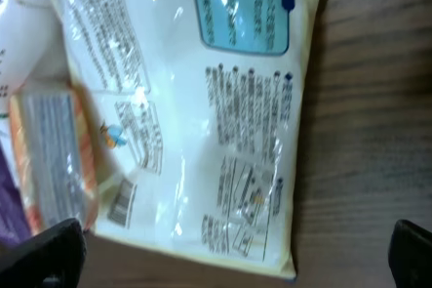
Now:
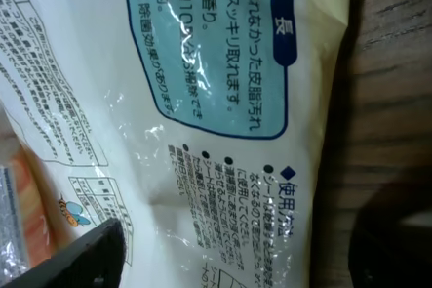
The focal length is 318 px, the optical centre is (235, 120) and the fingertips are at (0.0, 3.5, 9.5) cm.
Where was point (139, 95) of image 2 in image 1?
[191, 31]
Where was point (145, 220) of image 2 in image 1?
[179, 130]
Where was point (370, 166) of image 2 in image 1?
[335, 85]
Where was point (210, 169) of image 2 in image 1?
[237, 79]
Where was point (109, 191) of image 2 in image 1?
[147, 114]
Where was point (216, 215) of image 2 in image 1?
[238, 113]
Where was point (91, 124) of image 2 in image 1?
[143, 57]
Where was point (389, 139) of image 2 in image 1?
[347, 65]
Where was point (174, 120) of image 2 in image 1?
[214, 47]
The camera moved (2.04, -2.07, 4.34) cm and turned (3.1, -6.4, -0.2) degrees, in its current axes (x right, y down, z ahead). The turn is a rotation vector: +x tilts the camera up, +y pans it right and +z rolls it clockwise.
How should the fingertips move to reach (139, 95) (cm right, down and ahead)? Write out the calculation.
Match in image 1: (191, 31)
Lens distortion: small
Corrected for the turn = (191, 31) rotated by (-3.1, 6.4, 0.2) degrees = (227, 50)
Shift in x = 227 - 139 = 88 px
Pixels from centre = 227 - 235 = -8 px
Depth = (focal length * move right - pixels from centre * move ahead) / shift = (318 * 2.04 - (-8) * 4.34) / 88 = (648.72 - (-34.72)) / 88 = 683.44 / 88 = 7.8 cm
Right of the camera = (x - centre x) * depth / focal length = (139 - 235) * 7.8 / 318 = -2.4 cm
Down from the camera = (y - centre y) * depth / focal length = (95 - 120) * 7.8 / 318 = -0.6 cm
Offset = (right, down, depth) - fingertips = (-2.4, -0.6, 7.8) - (0.0, 3.5, 9.5) = (-2.4, -4.1, -1.7) cm
Is that point where the fingertips would close? no
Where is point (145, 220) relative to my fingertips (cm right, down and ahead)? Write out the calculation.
Match in image 1: (179, 130)
Lens distortion: small
Corrected for the turn = (179, 130) rotated by (-3.1, 6.4, 0.2) degrees = (215, 147)
Shift in y = 147 - 220 = -73 px
Pixels from centre = 147 - 120 = 27 px
Depth = (focal length * move down - pixels from centre * move ahead) / shift = (318 * (-2.07) - 27 * 4.34) / (-73) = (-658.26 - 117.18) / (-73) = -775.44 / (-73) = 10.6 cm
Right of the camera = (x - centre x) * depth / focal length = (145 - 235) * 10.6 / 318 = -3.0 cm
Down from the camera = (y - centre y) * depth / focal length = (220 - 120) * 10.6 / 318 = 3.3 cm
Offset = (right, down, depth) - fingertips = (-3.0, 3.3, 10.6) - (0.0, 3.5, 9.5) = (-3.0, -0.2, 1.1) cm
Is that point where the fingertips would close? maybe
